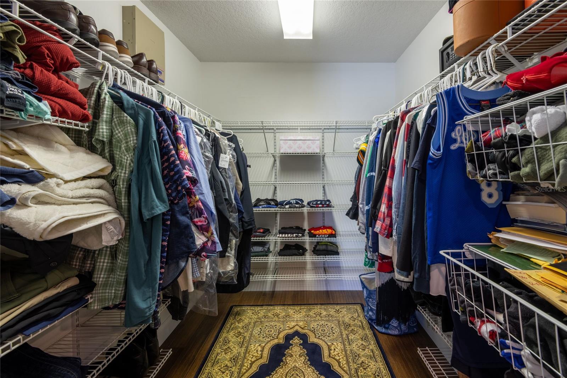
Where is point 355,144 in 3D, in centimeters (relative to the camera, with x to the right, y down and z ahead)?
(74, -45, 238)

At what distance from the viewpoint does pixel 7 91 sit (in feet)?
1.93

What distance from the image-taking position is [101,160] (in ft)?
2.91

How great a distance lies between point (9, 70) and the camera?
639 millimetres

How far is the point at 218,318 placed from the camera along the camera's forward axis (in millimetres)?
2098

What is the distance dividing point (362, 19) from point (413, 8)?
0.39m

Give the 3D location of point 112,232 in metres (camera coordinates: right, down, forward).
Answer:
(-0.62, 0.16, 0.85)

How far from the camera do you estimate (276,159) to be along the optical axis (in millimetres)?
2729

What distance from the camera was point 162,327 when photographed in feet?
5.93

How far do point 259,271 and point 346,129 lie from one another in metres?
1.95

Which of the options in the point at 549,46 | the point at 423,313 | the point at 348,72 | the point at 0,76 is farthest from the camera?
the point at 348,72

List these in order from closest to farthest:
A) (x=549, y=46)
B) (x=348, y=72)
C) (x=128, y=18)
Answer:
(x=549, y=46), (x=128, y=18), (x=348, y=72)

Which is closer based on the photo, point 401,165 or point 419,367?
point 401,165

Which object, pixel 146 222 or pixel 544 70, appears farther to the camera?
pixel 146 222

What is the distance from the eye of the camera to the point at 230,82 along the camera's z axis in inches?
108

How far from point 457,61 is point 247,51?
202 cm

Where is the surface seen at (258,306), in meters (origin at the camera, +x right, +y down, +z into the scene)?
(-0.24, 1.16, 2.28)

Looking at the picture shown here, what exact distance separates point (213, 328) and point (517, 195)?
7.13 feet

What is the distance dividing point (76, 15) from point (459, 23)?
1.62 m

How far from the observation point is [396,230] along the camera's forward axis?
1.20 metres

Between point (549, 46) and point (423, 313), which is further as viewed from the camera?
point (423, 313)

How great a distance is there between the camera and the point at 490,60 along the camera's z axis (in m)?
0.92

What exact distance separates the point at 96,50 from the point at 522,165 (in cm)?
163
